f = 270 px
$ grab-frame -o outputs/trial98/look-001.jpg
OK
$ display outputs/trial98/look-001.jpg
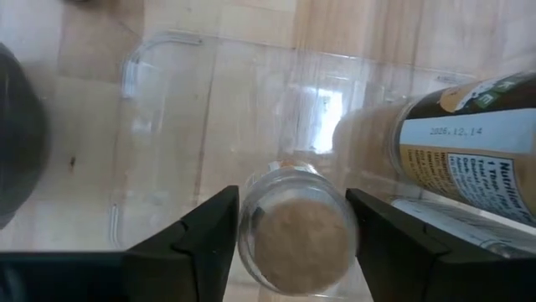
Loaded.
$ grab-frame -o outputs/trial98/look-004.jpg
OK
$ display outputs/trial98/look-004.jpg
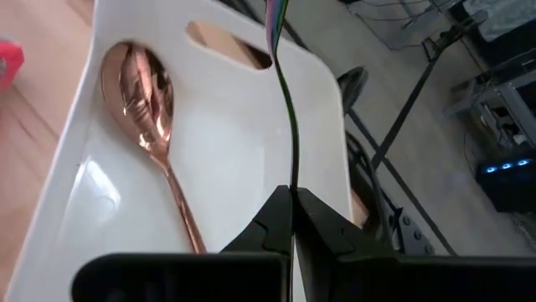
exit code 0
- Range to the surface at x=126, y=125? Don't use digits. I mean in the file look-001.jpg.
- sixteen centimetres
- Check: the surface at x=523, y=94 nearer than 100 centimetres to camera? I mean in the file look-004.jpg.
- no
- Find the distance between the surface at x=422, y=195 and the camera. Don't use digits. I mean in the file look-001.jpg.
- seventeen centimetres
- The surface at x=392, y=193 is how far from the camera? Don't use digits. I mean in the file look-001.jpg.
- seventeen centimetres
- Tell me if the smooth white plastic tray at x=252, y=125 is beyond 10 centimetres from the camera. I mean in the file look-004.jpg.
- yes
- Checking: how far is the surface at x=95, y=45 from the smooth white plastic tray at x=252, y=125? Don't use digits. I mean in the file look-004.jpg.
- twelve centimetres
